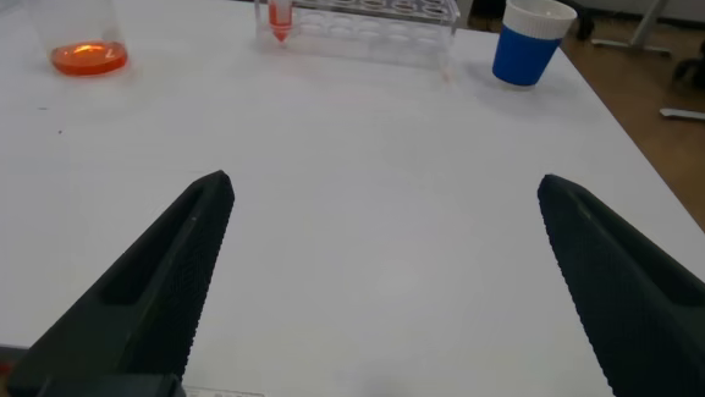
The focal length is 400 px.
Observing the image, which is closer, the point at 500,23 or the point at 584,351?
the point at 584,351

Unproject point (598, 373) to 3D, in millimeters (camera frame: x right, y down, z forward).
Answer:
(149, 106, 236)

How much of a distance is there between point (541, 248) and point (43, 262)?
0.35m

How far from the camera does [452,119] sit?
431 millimetres

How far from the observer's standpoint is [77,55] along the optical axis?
1.342ft

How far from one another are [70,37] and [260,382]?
0.40 m

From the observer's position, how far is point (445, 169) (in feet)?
1.20

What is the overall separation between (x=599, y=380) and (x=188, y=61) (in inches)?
19.63

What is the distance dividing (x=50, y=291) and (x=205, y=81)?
0.906ft

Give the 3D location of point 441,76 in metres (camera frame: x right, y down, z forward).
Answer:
(0.113, -0.155, 0.504)

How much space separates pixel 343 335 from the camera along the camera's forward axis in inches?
9.39

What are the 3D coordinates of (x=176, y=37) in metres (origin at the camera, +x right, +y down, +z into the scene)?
(-0.228, -0.209, 0.517)

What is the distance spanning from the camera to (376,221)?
0.31 meters

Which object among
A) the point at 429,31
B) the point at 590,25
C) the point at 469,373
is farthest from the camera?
the point at 590,25

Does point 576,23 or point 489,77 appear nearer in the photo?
point 489,77

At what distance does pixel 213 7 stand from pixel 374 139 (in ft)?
1.27

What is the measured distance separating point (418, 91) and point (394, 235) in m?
0.24

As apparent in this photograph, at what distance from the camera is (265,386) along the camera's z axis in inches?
8.38

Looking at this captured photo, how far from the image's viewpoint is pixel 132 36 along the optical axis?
1.673ft

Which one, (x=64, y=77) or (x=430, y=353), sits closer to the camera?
(x=430, y=353)

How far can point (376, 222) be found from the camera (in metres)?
0.31

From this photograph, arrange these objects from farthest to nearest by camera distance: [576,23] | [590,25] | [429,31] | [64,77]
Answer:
[576,23] > [590,25] > [429,31] > [64,77]

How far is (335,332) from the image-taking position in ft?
0.78
